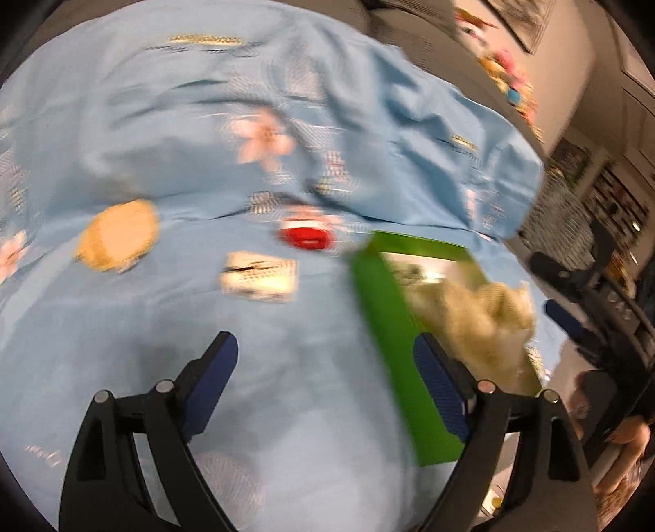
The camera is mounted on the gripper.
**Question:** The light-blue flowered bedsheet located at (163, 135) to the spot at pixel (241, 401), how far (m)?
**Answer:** 0.330 m

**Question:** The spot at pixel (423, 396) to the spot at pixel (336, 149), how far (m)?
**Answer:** 0.351 m

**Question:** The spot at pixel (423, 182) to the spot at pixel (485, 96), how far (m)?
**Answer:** 0.500 m

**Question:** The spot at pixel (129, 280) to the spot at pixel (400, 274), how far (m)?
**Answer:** 0.349 m

